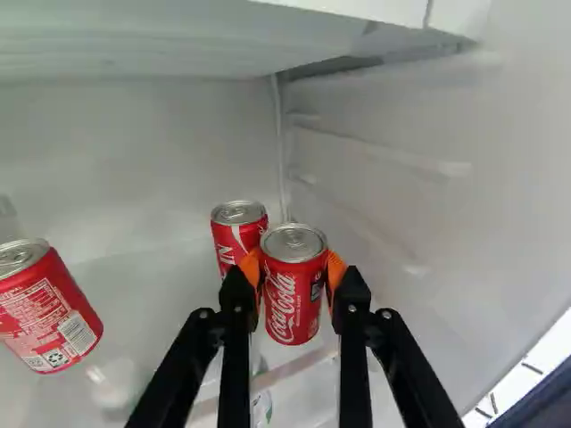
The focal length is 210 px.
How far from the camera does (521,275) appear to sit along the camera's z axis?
0.121 meters

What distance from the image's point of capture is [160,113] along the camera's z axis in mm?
287

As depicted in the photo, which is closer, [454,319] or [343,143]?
[454,319]

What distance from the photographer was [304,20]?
0.086 m

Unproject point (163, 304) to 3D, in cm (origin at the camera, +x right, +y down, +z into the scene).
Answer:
(-19.2, 11.7, 30.6)

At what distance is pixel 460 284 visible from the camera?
15.4 centimetres

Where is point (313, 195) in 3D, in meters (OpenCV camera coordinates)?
(0.027, -0.042, 0.320)

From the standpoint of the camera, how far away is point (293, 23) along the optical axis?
0.292 feet

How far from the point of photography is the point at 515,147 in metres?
0.111

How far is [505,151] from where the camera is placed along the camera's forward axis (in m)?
0.115

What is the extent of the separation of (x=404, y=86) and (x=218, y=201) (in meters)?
0.308

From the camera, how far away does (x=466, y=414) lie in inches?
6.76

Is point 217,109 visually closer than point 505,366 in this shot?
No

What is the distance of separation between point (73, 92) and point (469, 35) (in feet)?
1.272

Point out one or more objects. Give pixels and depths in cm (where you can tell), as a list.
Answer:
- red can [46,316]
- ribbed white side wall [384,197]: 20.0 cm

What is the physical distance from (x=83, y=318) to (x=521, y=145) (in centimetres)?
33.3

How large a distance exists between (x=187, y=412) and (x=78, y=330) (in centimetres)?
15.4

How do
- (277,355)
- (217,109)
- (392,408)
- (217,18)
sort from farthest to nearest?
(217,109)
(392,408)
(277,355)
(217,18)
